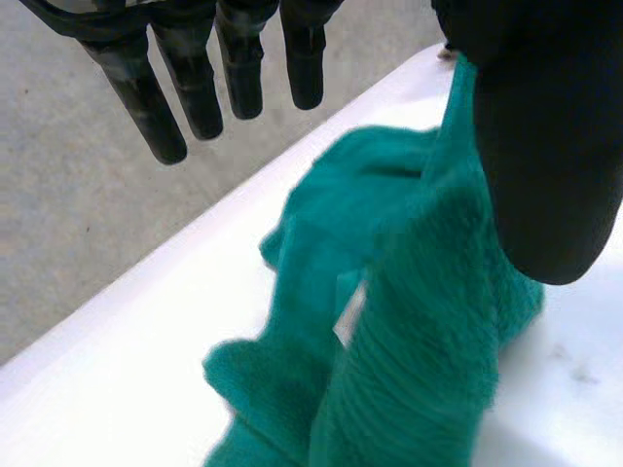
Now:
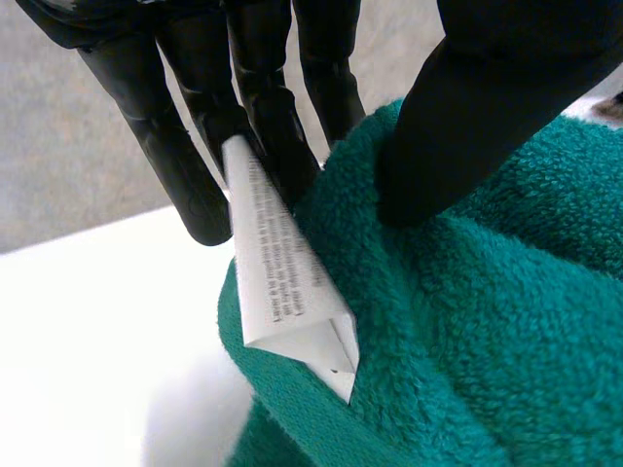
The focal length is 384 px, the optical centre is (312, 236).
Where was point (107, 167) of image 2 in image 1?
[58, 263]
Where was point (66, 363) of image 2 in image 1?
[72, 429]
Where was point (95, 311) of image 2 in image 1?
[84, 383]
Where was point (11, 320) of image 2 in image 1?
[20, 418]
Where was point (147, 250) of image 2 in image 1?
[114, 319]
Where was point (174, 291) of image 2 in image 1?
[140, 343]
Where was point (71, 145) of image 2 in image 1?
[19, 257]
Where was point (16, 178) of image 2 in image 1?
out of view
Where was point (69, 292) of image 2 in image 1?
[61, 377]
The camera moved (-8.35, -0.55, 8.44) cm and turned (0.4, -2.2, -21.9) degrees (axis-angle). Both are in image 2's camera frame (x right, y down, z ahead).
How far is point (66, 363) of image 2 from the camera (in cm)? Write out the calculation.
In image 1: (72, 429)
Lens distortion: small
With the camera's turn undone = (72, 429) rotated by (-0.4, 2.2, 21.9) degrees = (38, 329)
Disparity in y = 329 - 363 = -34 px
Pixels from centre = 329 - 236 = 93 px
Depth = (focal length × move down - pixels from centre × move ahead) / disparity = (384 × (-0.55) - 93 × 8.44) / (-34) = (-211.2 - 784.92) / (-34) = -996.12 / (-34) = 29.3 cm
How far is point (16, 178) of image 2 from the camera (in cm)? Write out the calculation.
In image 1: out of view, so can't triangulate
Depth by eye ≈ 53.4 cm
